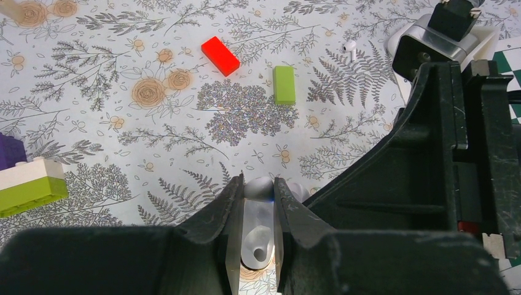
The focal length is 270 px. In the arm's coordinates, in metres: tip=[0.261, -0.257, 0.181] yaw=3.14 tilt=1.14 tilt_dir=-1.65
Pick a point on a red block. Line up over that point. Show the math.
Red block: pixel (215, 51)
Spot straight below the gripper: (257, 184)
Offset right in the picture ≈ -0.033 m
Offset up in the picture ≈ 0.191 m
Picture right, in the arm's axes = (cos(yaw), sin(yaw)) = (cos(3.14), sin(3.14)) = (-1.000, 0.002)
Picture up, in the arm's axes = (-sin(yaw), cos(yaw)) = (-0.002, -1.000)
Move = offset right × picture right + offset up × picture up = -0.033 × (-1.000, 0.002) + 0.191 × (-0.002, -1.000) = (0.033, -0.191) m
Goal = tip + move = (0.261, -0.257) + (0.033, -0.191) = (0.294, -0.448) m
Length of the move = √(0.033² + (-0.191)²) = 0.194 m
Already lined up (within 0.02 m)? 0.194 ≥ 0.02, so no
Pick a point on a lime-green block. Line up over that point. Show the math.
Lime-green block: pixel (282, 72)
Spot straight below the gripper: (257, 184)
Offset right in the picture ≈ 0.055 m
Offset up in the picture ≈ 0.168 m
Picture right, in the arm's axes = (cos(yaw), sin(yaw)) = (cos(3.14), sin(3.14)) = (-1.000, 0.002)
Picture up, in the arm's axes = (-sin(yaw), cos(yaw)) = (-0.002, -1.000)
Move = offset right × picture right + offset up × picture up = 0.055 × (-1.000, 0.002) + 0.168 × (-0.002, -1.000) = (-0.055, -0.168) m
Goal = tip + move = (0.261, -0.257) + (-0.055, -0.168) = (0.206, -0.425) m
Length of the move = √((-0.055)² + (-0.168)²) = 0.177 m
Already lined up (within 0.02 m)? 0.177 ≥ 0.02, so no
